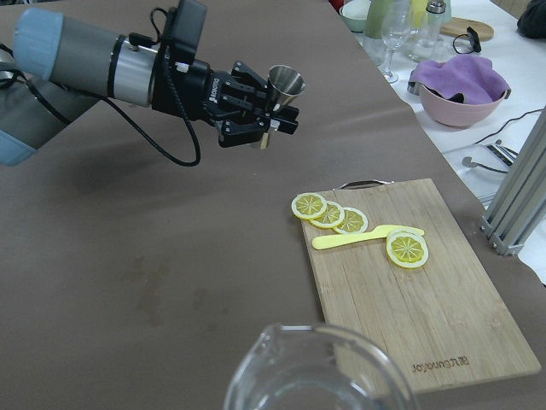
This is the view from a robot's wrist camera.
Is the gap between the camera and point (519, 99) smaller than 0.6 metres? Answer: nope
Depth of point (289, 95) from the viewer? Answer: 0.490 metres
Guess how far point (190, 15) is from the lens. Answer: 0.449 metres
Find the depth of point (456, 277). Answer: 0.551 metres
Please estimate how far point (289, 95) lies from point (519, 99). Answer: 0.855 metres
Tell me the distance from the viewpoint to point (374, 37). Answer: 1.113 metres
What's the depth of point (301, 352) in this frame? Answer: 0.463 metres
